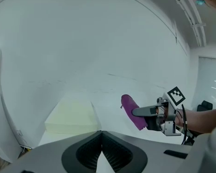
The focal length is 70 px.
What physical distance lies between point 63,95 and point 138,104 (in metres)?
0.81

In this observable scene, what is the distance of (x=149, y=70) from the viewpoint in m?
0.79

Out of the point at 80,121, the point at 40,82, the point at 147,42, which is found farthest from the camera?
the point at 147,42

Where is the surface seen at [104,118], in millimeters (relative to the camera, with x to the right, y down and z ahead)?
(-21, 227, 455)

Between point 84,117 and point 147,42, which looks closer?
point 84,117

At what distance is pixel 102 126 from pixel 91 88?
0.32 meters

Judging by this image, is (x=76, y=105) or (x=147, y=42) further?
(x=147, y=42)

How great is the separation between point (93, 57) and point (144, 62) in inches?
21.85

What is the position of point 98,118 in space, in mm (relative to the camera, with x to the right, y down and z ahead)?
(-66, 219, 450)

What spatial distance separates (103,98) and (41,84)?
558 mm

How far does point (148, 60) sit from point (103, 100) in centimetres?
68.3

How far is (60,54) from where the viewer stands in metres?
0.47

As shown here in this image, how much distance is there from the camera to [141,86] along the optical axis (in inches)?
30.41

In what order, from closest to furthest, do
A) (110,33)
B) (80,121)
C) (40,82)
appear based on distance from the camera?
(80,121) → (40,82) → (110,33)

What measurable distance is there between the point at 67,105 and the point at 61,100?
103mm

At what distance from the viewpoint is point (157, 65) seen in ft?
2.73

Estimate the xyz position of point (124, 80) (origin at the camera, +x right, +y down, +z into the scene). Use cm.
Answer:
(15.7, -6.5, 68.3)

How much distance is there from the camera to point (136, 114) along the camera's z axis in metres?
0.22

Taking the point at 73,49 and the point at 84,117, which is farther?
the point at 73,49

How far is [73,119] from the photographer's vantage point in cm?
28.9

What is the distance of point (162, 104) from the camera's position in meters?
0.19

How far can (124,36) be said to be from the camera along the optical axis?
62.5 centimetres

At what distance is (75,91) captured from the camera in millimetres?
543
